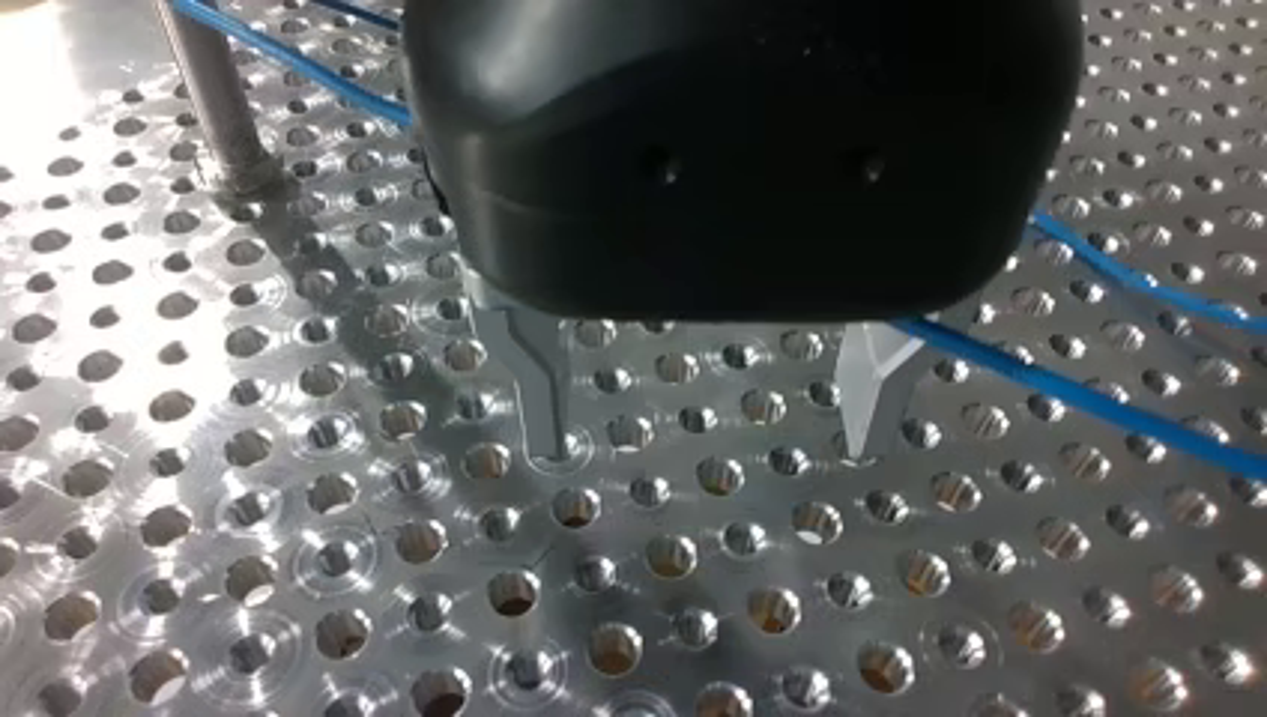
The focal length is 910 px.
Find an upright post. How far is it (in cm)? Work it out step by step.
Location: (216, 100)
Edges: (191, 103), (239, 85)
Apparent size = sqrt((239 - 191)^2 + (103 - 85)^2) = 51 px
Real size ≈ 1.1 cm
Distance = focal length * real size / apparent size = 910 * 1.1 / 51 = 19.6 cm
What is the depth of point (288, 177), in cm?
22.6
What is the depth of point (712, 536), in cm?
16.6
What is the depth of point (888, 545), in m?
0.166
